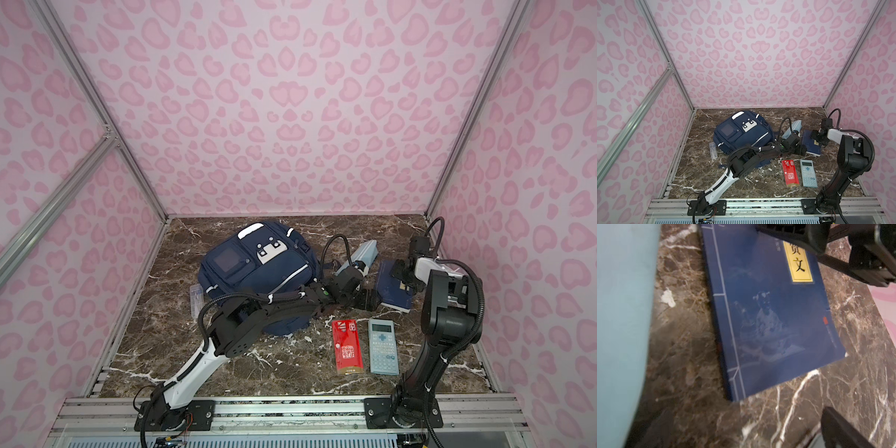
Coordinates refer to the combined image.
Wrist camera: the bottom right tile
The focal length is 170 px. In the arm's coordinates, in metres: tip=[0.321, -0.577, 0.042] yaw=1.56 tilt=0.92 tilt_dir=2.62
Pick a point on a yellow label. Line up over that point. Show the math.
Yellow label: pixel (799, 268)
Where the gripper would land: (720, 409)
Gap right in the picture ~ 0.078 m
Gap up in the picture ~ 0.119 m
Picture right, in the arm's axes = (cos(yaw), sin(yaw)) = (cos(1.56), sin(1.56)) = (0.011, 1.000)
Picture up, in the arm's axes = (-sin(yaw), cos(yaw)) = (-1.000, 0.011)
Move = gap right * picture right + gap up * picture up = 0.078 * (0.011, 1.000) + 0.119 * (-1.000, 0.011) = (-0.118, 0.079) m
Goal = tip + move = (0.321, -0.577) + (-0.118, 0.079) = (0.203, -0.498) m
Length of the move = sqrt((-0.118)**2 + 0.079**2) = 0.142 m
Lined up to begin with (within 0.02 m)? 0.142 >= 0.02, so no
